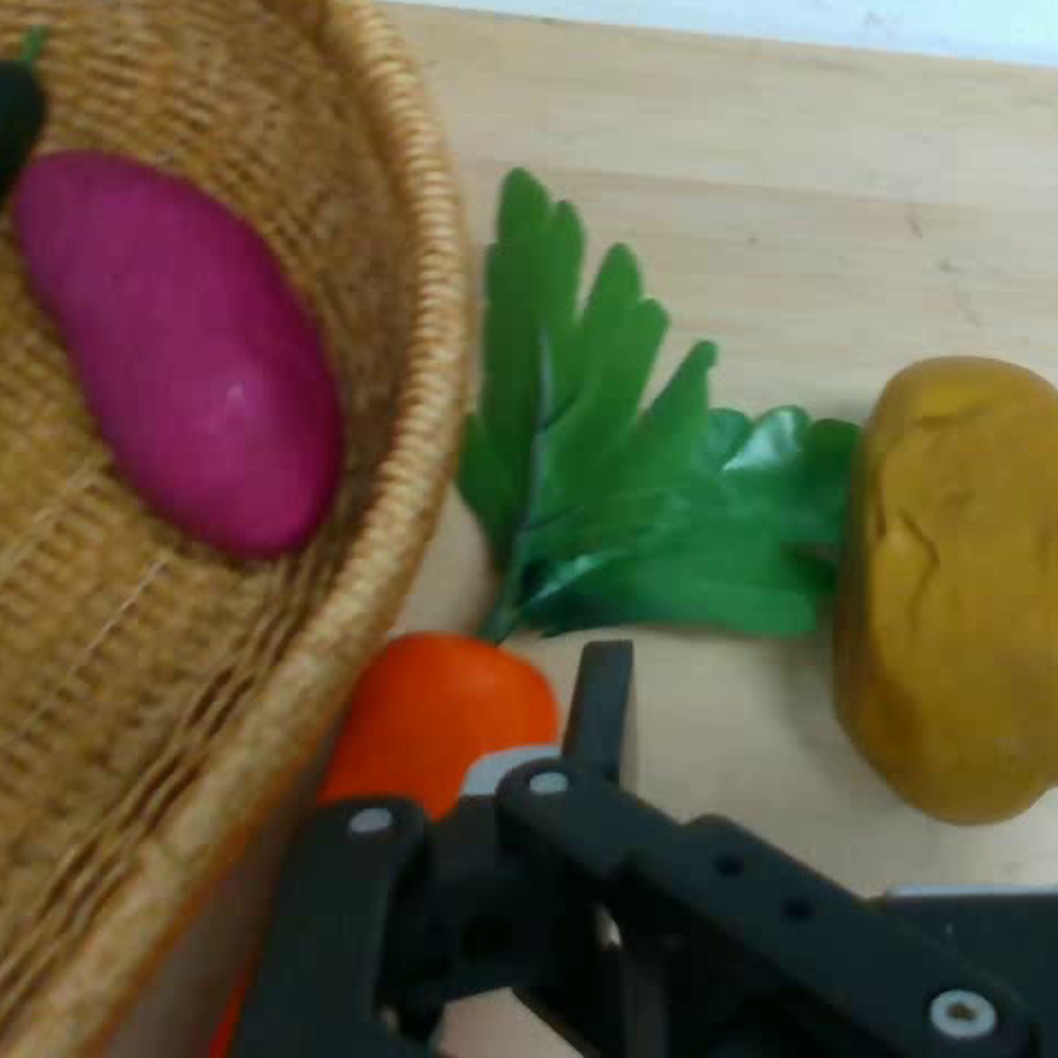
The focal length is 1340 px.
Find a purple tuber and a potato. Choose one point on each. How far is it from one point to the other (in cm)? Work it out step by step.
Purple tuber: at (179, 359), depth: about 25.2 cm
Potato: at (974, 586), depth: about 24.3 cm
Difference in the image plane: about 15.2 cm
Depth difference = 25.2 - 24.3 = 0.9 cm
Total distance = sqrt(difference in the image plane^2 + depth difference^2) = sqrt(15.2^2 + 0.9^2) = 15.2 cm
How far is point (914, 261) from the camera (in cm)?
33.0
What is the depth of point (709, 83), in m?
0.346
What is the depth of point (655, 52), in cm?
34.9
